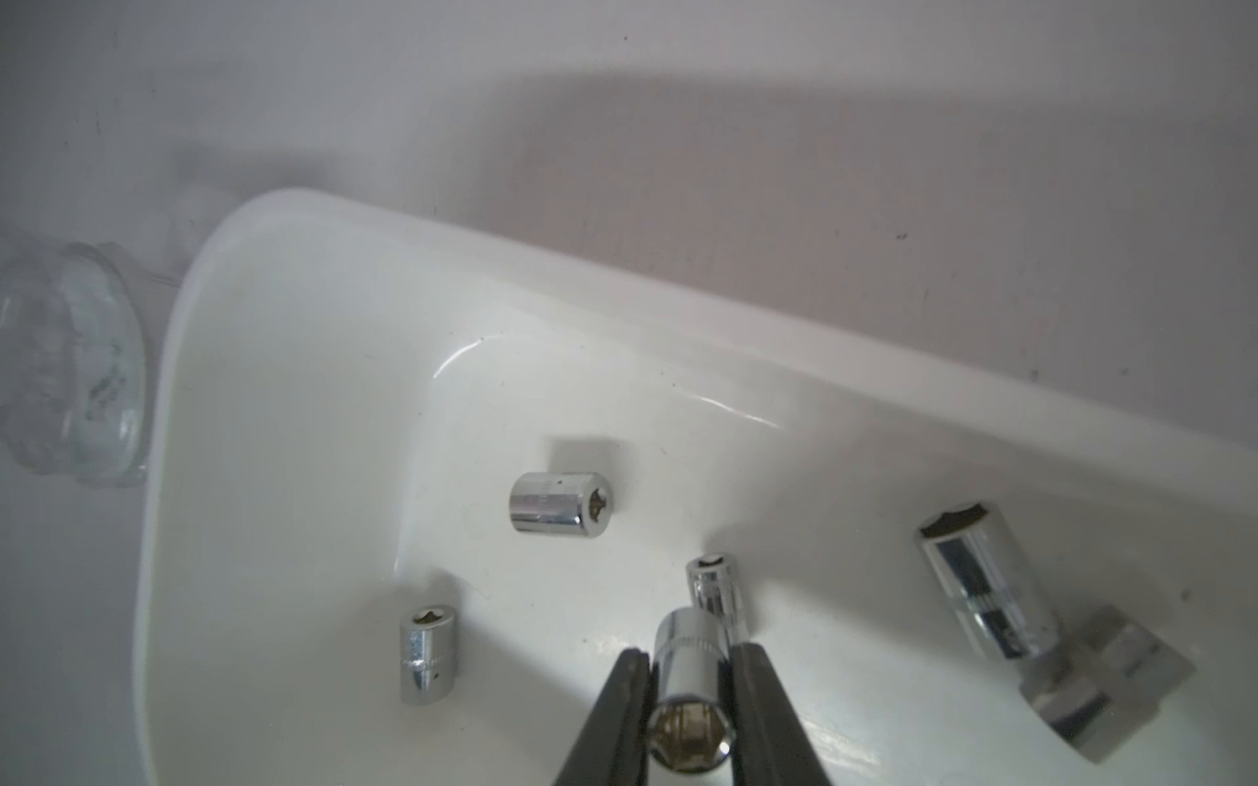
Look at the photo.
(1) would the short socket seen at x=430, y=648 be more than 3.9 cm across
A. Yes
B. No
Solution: B
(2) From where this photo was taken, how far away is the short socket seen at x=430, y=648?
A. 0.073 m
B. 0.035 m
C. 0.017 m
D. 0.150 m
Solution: D
